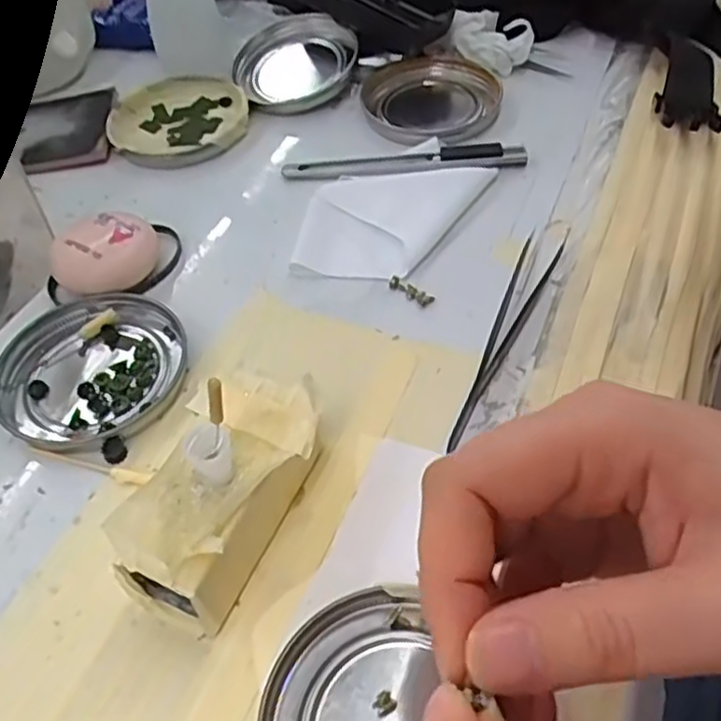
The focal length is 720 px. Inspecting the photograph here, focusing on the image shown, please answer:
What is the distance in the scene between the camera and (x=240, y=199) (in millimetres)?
375

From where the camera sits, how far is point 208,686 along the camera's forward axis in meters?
0.223

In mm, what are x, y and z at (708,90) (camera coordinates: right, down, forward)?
(180, -140, 372)

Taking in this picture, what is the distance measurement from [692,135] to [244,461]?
278 millimetres

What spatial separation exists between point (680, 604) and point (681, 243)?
216 millimetres

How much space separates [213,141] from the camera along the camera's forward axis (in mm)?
401

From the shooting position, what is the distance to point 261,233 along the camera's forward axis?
1.189 ft

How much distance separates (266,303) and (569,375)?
13.7cm

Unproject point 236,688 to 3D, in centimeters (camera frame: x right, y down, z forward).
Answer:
(-3.8, 10.1, 22.1)

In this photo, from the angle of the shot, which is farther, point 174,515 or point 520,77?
point 520,77

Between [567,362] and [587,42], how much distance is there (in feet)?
0.859

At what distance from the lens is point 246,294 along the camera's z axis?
0.331m

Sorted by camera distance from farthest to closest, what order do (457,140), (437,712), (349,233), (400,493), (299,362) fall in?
1. (457,140)
2. (349,233)
3. (299,362)
4. (400,493)
5. (437,712)

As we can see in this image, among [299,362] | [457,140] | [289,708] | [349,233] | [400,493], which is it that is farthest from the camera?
[457,140]

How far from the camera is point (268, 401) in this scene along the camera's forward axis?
0.814ft

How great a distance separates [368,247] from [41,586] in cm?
19.6

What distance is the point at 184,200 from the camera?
0.376m

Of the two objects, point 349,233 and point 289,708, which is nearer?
point 289,708

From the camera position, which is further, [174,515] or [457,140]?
[457,140]

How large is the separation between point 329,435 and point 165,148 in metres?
0.223

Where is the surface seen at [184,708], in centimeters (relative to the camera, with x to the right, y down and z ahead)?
(-5.4, 10.6, 22.0)

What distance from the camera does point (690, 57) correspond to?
384 millimetres

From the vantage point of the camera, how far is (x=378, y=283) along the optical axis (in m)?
0.326
